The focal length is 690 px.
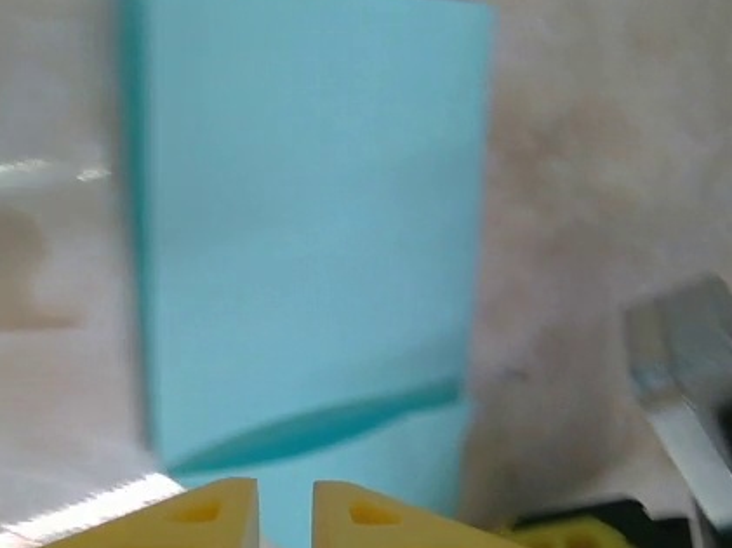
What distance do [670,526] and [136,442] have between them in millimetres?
135

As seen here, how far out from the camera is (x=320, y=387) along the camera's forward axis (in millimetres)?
173

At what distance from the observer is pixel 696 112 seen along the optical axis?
26.5 cm

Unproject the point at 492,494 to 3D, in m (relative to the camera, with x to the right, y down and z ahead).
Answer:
(0.040, 0.070, 0.225)

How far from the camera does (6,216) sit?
120 millimetres

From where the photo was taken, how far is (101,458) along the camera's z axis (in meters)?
0.14

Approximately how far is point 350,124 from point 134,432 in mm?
87

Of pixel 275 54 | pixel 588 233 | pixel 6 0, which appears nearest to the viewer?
pixel 6 0

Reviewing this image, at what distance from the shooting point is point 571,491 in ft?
0.83

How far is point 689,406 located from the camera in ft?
0.43

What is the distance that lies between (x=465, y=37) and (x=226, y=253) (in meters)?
0.09

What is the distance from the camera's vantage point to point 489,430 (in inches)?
8.61

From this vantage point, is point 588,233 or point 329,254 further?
point 588,233

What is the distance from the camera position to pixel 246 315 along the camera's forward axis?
156mm

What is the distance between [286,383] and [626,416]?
15.5 centimetres

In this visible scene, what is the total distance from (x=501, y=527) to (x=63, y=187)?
0.18m

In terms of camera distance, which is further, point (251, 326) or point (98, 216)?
point (251, 326)

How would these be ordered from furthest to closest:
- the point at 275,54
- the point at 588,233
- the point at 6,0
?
the point at 588,233, the point at 275,54, the point at 6,0

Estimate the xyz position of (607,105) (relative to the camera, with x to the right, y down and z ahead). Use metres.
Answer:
(0.077, -0.055, 0.231)

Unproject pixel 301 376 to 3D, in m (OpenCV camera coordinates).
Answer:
(-0.016, 0.025, 0.169)

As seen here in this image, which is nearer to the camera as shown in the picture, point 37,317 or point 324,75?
point 37,317

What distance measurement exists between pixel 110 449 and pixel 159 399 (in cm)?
1.5

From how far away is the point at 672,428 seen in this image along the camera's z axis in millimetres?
133
